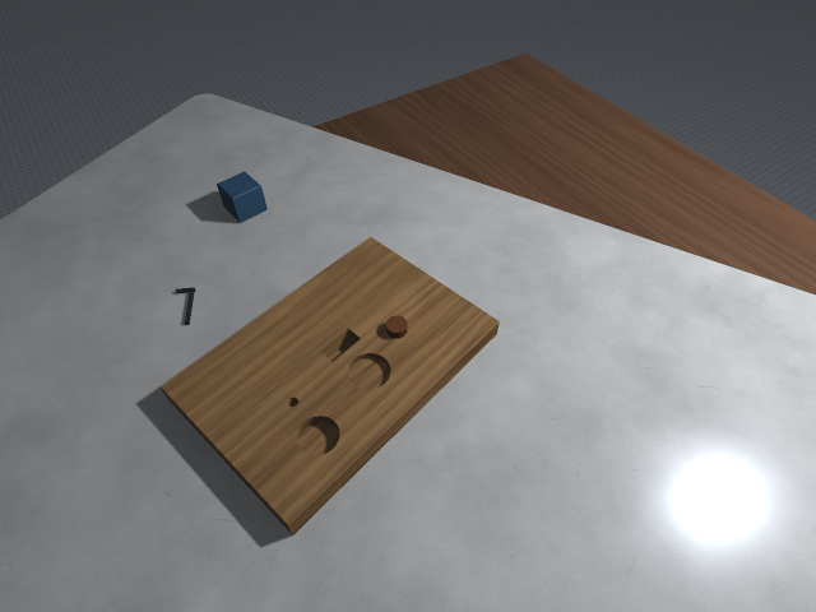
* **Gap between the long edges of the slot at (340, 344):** 1.2 cm
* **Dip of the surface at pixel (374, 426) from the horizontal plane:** 0 deg
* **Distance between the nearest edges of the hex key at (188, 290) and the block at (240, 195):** 7.2 cm
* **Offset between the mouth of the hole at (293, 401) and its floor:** 0.6 cm
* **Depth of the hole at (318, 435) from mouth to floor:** 0.8 cm
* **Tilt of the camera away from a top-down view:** 40 deg
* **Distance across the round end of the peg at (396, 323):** 1.4 cm
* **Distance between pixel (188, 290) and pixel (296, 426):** 14.8 cm
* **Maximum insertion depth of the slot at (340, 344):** 1.3 cm
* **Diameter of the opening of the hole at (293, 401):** 0.6 cm
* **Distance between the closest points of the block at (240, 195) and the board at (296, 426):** 9.6 cm
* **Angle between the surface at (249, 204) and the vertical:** 0 deg
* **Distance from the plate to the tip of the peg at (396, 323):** 0.6 cm
